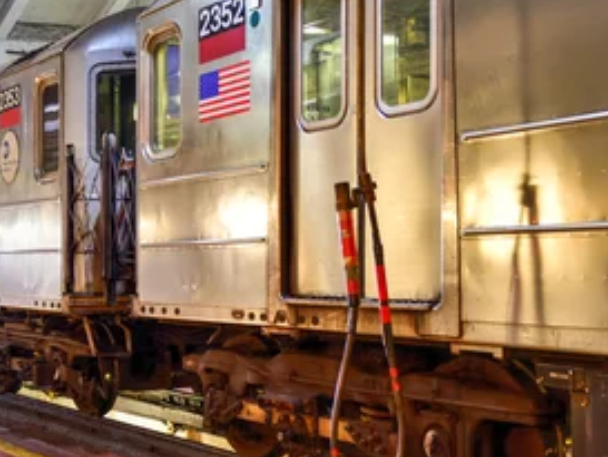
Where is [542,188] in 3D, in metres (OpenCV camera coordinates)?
(1.01, -0.17, 4.21)

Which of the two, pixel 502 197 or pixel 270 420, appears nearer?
pixel 502 197

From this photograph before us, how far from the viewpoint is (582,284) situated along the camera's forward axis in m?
4.03

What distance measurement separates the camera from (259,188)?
5801 mm

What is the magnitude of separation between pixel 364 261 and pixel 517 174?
1111 millimetres

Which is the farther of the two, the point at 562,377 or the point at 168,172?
the point at 168,172

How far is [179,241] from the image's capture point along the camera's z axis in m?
6.59

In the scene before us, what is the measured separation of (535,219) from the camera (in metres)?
4.22

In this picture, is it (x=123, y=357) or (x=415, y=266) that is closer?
(x=415, y=266)

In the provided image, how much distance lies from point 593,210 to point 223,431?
12.3 ft

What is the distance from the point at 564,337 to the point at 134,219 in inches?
181

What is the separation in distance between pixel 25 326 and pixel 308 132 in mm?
4988

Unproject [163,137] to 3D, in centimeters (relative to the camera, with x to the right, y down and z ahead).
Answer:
(-103, -67, 700)

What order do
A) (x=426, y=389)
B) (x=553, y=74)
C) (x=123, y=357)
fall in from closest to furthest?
(x=553, y=74)
(x=426, y=389)
(x=123, y=357)

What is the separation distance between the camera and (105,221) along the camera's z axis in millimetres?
7973

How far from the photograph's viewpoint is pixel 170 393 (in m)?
10.9

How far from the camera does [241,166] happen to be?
19.5ft

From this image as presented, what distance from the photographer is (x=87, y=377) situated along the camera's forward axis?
8.60 meters

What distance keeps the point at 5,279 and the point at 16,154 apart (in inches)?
48.5

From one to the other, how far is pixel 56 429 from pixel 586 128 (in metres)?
6.35

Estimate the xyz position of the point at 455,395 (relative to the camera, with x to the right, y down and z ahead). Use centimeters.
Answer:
(75, 83, 484)

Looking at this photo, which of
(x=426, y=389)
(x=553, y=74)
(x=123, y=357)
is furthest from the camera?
(x=123, y=357)

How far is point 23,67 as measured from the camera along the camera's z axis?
9116mm
